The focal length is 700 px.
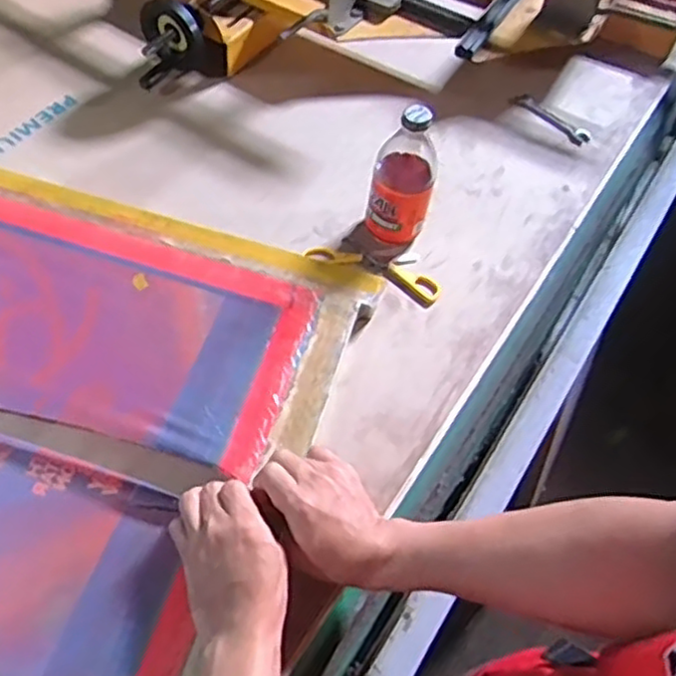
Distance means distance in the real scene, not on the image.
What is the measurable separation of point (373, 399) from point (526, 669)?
0.284m

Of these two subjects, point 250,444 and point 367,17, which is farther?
point 367,17

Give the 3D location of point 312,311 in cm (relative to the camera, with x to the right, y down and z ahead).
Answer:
(-2.8, -2.9, 71.4)

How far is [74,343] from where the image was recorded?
0.663 meters

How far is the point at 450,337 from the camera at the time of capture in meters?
0.747

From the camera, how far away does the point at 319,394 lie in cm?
66.5

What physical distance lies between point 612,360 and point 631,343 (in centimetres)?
6.5

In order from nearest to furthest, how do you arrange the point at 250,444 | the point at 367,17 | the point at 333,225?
the point at 250,444, the point at 333,225, the point at 367,17

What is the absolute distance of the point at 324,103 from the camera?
0.918 meters

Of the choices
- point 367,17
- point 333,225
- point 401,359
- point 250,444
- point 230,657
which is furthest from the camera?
point 367,17

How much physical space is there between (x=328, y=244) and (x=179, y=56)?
0.344 meters

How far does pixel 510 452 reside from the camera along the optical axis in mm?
721

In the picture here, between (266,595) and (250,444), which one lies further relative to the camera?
(250,444)

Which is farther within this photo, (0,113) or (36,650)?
(0,113)

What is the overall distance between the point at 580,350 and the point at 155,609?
525mm

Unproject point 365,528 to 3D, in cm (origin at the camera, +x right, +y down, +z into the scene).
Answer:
(2.0, 15.0, 57.2)

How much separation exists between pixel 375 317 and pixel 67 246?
1.119 ft

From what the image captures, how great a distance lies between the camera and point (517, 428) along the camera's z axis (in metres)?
0.740

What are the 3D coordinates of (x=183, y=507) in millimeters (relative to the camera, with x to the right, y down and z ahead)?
(-124, 134, 556)

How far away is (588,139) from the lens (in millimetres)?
943

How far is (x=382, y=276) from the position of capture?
30.19 inches

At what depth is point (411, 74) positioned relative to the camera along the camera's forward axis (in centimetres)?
94.8

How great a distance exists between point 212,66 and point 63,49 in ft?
0.743
